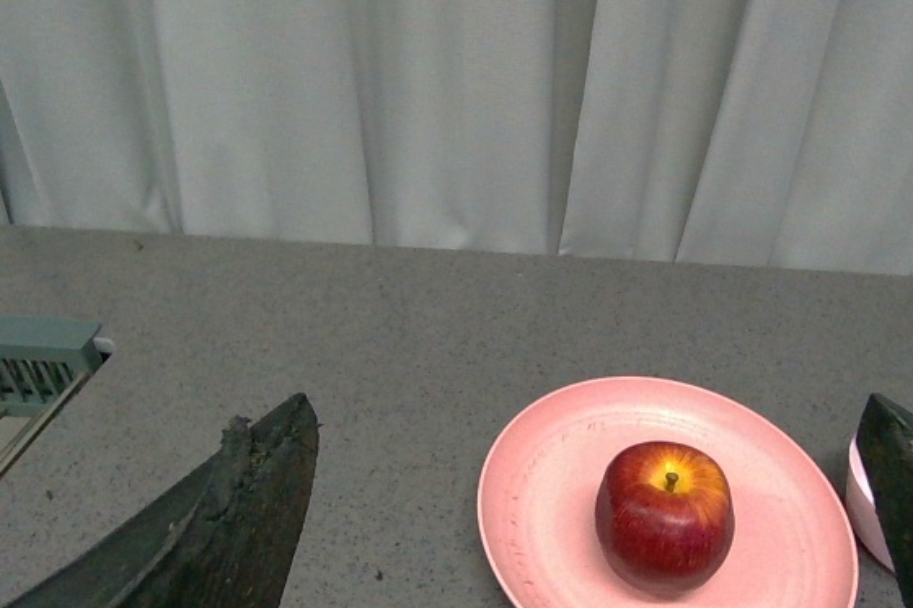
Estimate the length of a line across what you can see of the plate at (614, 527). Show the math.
Physical size: about 22.6 cm
Edges: (480, 527), (850, 527)
Size in pixels = 850 - 480 = 370 px
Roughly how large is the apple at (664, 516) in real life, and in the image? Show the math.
Physical size: about 8.1 cm
Edges: (664, 440), (664, 590)
Size in pixels = 590 - 440 = 150 px
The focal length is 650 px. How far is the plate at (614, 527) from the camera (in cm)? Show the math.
Depth = focal length * physical size / size in pixels = 650 * 22.6 / 370 = 39.7 cm
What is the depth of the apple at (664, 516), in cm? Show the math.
Depth = focal length * physical size / size in pixels = 650 * 8.1 / 150 = 35.1 cm
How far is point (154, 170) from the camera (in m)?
0.694
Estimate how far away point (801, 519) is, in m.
0.415
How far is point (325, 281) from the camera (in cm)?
64.7
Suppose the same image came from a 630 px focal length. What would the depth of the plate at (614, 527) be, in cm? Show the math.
Depth = focal length * physical size / size in pixels = 630 * 22.6 / 370 = 38.5 cm
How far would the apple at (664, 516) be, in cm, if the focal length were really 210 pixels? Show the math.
Depth = focal length * physical size / size in pixels = 210 * 8.1 / 150 = 11.3 cm
